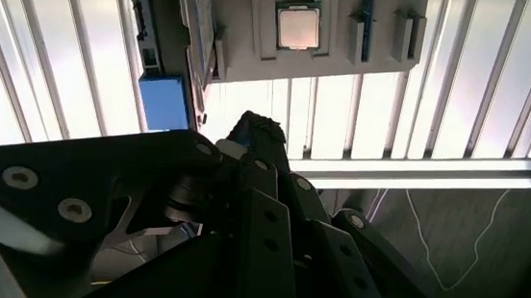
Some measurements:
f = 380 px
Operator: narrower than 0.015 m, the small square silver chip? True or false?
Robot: false
